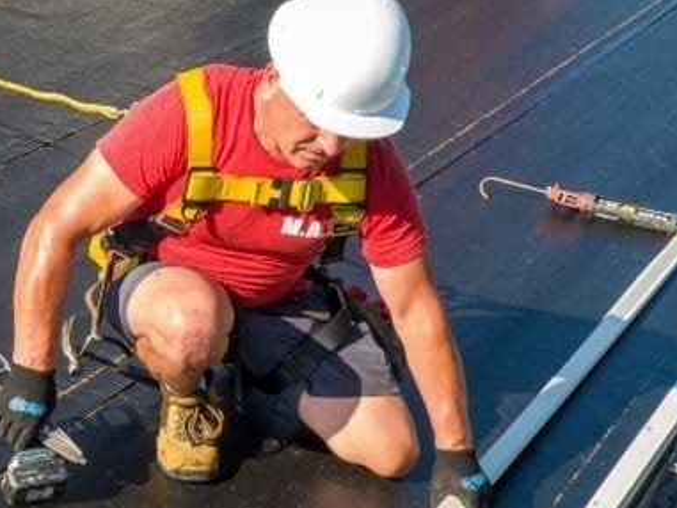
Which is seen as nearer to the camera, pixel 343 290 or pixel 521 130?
pixel 343 290

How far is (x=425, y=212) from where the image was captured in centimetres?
533

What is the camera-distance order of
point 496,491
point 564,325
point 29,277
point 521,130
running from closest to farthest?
point 29,277 → point 496,491 → point 564,325 → point 521,130

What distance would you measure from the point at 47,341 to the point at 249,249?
0.55 meters

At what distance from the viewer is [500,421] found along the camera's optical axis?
13.4 feet

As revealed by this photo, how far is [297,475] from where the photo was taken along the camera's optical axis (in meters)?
3.75

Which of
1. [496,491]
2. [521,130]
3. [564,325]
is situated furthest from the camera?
[521,130]

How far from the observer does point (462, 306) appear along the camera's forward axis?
4691mm

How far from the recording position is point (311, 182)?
11.1 feet

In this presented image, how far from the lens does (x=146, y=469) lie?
3699mm

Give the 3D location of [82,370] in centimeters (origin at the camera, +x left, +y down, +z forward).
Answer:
(72, 33, 408)

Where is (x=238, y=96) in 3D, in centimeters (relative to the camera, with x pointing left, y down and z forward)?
(23, -37, 334)

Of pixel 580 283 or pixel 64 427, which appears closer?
pixel 64 427

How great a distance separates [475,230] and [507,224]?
148 millimetres

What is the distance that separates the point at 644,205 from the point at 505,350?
1437mm

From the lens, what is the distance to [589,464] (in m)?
3.97

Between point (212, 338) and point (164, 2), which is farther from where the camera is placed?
point (164, 2)

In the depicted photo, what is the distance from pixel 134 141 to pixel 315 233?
0.52 metres

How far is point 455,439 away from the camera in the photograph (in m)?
3.59

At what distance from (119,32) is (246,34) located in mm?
584

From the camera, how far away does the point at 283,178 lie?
337cm

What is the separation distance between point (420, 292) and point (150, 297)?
654mm

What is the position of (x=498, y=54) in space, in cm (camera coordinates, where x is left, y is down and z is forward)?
(-79, -99, 702)
